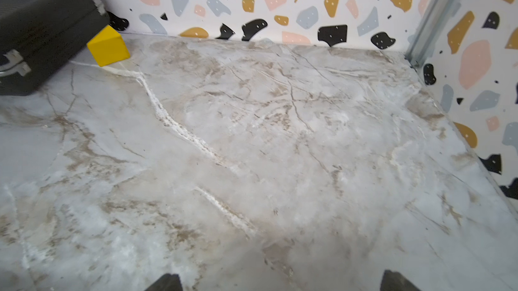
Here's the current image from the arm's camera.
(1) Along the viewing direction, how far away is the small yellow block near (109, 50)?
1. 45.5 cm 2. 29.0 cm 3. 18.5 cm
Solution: 2
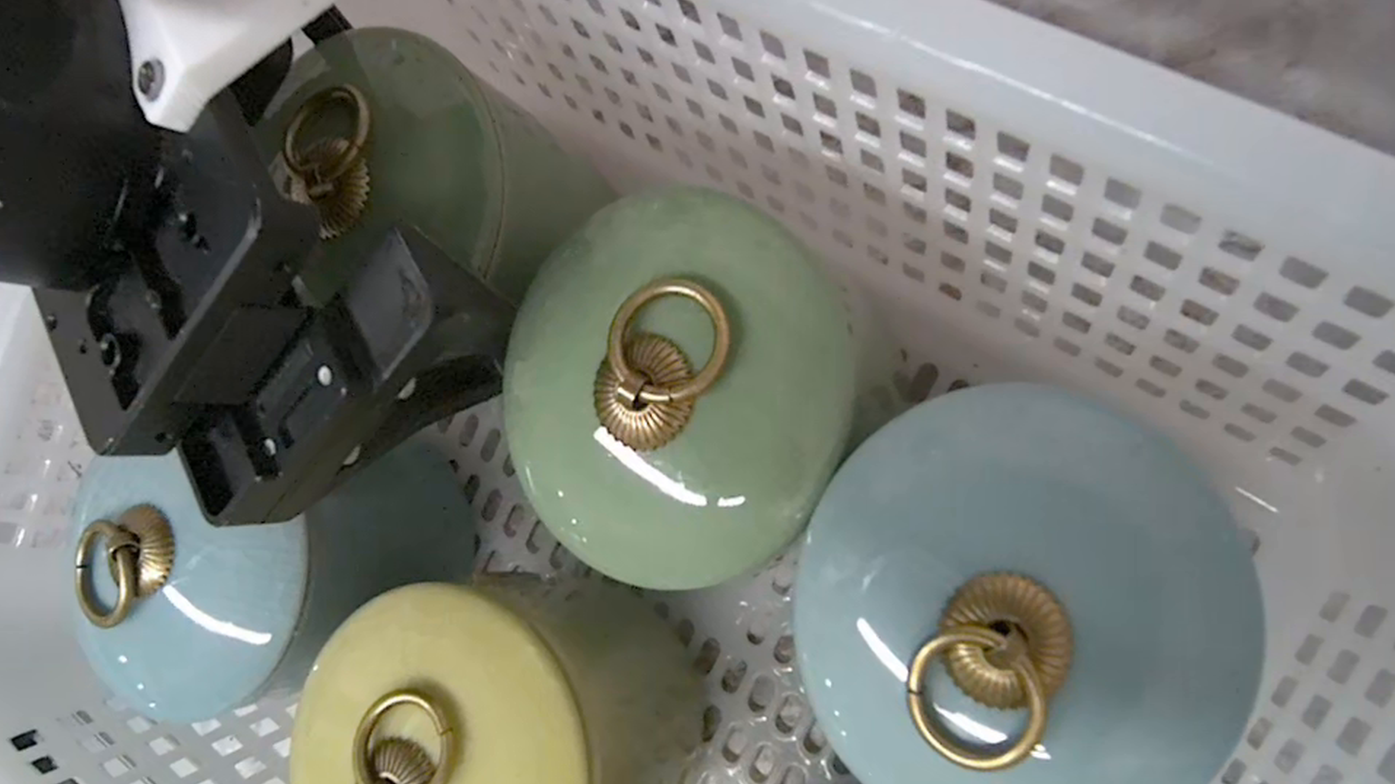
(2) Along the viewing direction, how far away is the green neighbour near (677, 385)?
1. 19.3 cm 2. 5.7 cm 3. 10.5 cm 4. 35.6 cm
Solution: 1
